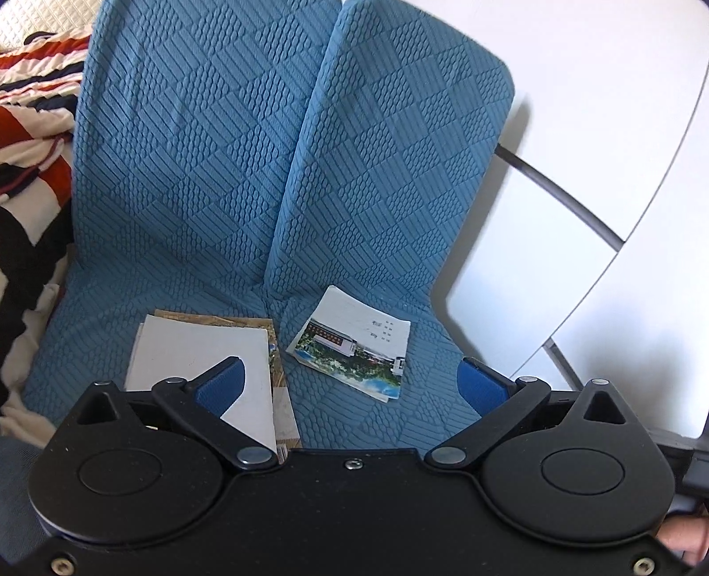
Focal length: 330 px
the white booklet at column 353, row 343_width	179 millimeters.
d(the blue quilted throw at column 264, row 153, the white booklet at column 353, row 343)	331 millimeters.
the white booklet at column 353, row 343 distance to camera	543 millimeters.
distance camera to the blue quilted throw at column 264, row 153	449 millimeters.
